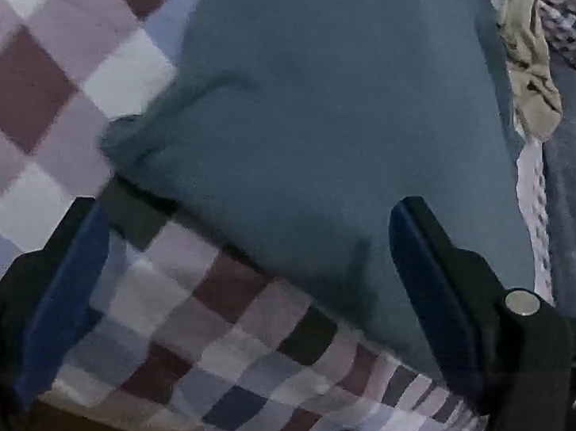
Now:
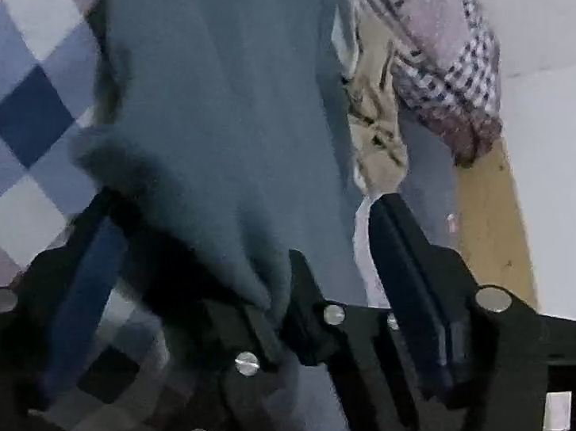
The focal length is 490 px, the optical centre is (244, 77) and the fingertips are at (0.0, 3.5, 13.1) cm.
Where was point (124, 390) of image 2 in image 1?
[324, 351]
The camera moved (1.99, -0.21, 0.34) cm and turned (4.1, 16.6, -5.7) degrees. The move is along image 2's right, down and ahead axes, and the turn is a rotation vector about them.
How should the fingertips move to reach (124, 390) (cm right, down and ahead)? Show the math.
Same point in image 1: (324, 351)
Lens distortion: too large to triangulate
Estimated depth ≈ 17.3 cm
Right of the camera ≈ -5.1 cm
Down from the camera ≈ 13.3 cm
Offset = (right, down, depth) − fingertips = (-5.1, 13.3, 17.3) − (0.0, 3.5, 13.1) = (-5.1, 9.8, 4.2) cm
Between the fingers? no
